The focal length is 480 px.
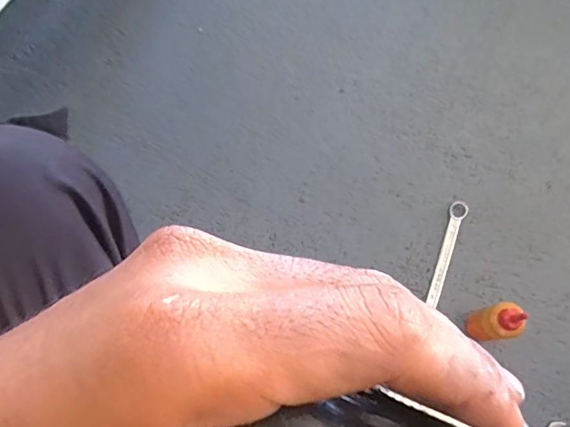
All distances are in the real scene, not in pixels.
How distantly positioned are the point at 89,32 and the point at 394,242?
0.645 m

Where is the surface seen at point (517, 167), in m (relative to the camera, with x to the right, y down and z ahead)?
(0.366, -0.073, 0.737)

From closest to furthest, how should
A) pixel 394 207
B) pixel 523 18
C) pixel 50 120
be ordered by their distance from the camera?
1. pixel 50 120
2. pixel 394 207
3. pixel 523 18

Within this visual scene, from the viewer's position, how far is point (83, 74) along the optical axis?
0.824m

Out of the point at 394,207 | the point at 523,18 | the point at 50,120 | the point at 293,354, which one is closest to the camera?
the point at 293,354

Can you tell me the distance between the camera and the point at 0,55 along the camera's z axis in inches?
33.19

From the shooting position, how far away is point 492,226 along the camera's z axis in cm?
71.6

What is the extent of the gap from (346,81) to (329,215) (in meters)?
0.242

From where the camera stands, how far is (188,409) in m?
0.087

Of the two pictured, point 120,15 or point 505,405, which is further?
point 120,15

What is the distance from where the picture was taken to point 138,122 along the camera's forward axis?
79.3 centimetres

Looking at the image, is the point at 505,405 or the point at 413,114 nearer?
the point at 505,405

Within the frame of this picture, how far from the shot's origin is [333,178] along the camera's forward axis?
75.8cm

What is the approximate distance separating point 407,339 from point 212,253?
0.048 meters

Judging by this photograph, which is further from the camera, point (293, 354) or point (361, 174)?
point (361, 174)

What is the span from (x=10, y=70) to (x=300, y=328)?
94.8cm

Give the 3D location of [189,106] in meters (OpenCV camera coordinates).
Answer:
(-0.157, -0.178, 0.806)

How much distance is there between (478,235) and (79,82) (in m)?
0.688

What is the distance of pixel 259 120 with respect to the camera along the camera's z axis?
0.788 m

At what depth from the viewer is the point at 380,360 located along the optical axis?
9.2 centimetres

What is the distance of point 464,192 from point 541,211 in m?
0.120

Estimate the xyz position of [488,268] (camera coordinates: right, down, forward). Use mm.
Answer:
(302, 82, 698)

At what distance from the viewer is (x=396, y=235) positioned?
727 mm
